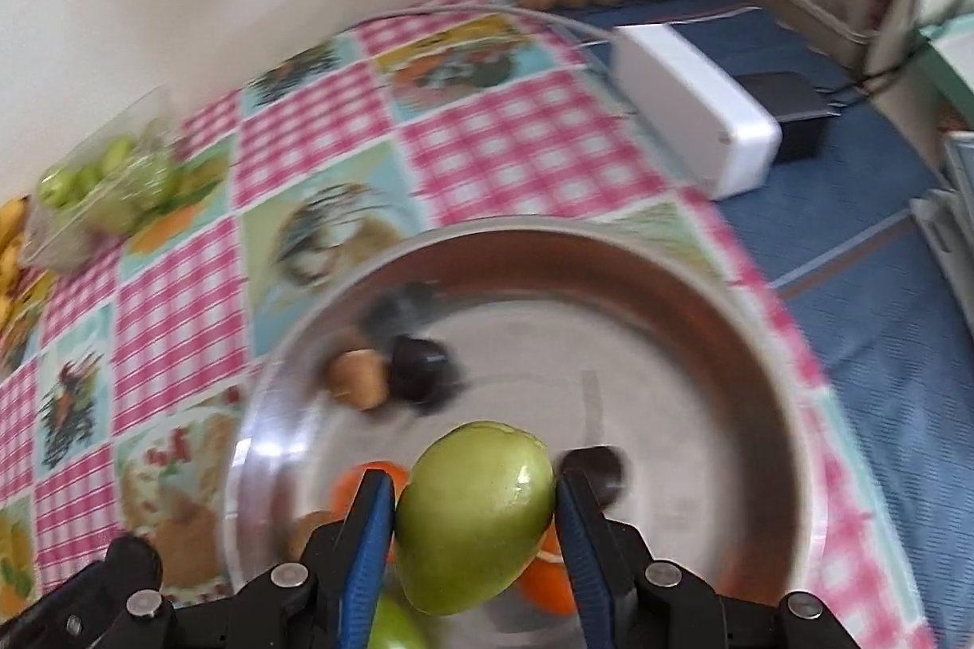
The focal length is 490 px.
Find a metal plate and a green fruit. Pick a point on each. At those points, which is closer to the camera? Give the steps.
Metal plate: at (580, 337), depth ≈ 21.0 cm
Green fruit: at (473, 509), depth ≈ 10.7 cm
Depths: 10.7 < 21.0
Answer: green fruit
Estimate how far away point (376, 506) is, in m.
0.104
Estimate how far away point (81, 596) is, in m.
0.102
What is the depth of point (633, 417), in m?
0.193
